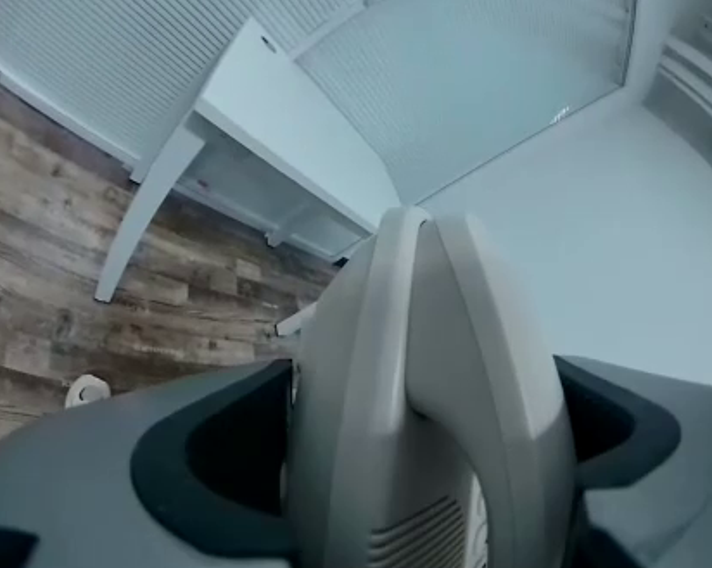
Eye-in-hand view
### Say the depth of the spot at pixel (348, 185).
about 0.625 m

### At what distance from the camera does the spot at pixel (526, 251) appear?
about 1.164 m

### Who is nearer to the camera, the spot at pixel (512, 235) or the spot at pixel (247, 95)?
the spot at pixel (247, 95)

